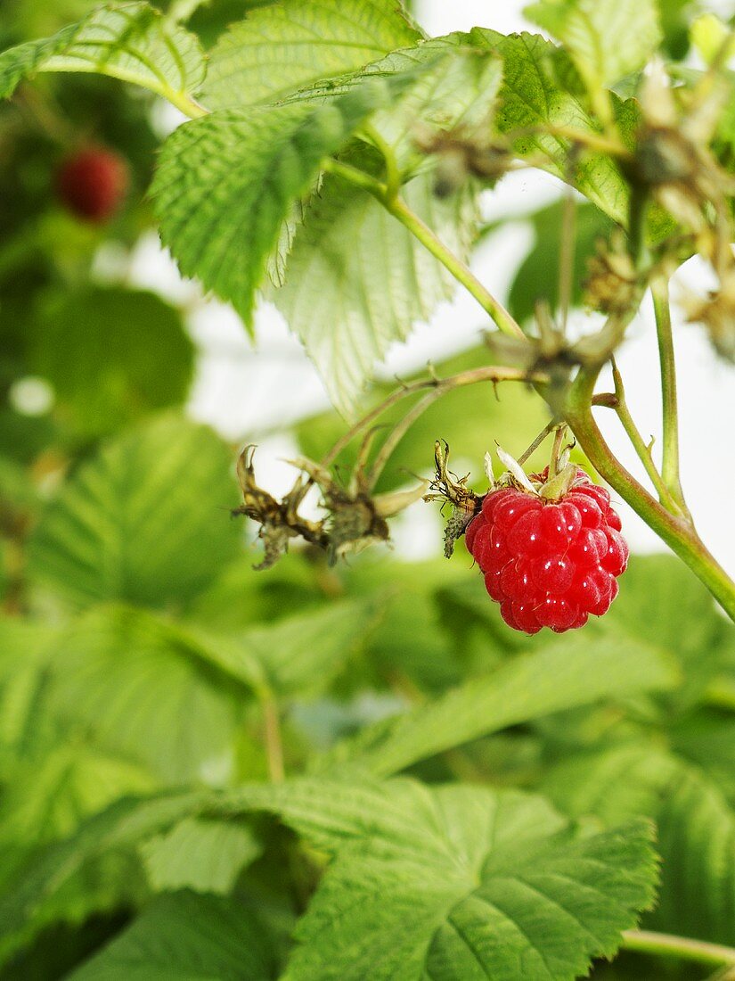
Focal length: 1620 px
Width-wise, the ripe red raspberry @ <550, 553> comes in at 20 mm.
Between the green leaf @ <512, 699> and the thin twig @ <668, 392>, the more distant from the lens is the green leaf.
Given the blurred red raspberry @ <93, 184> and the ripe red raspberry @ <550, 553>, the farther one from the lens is the blurred red raspberry.
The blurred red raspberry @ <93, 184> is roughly 20 mm across.
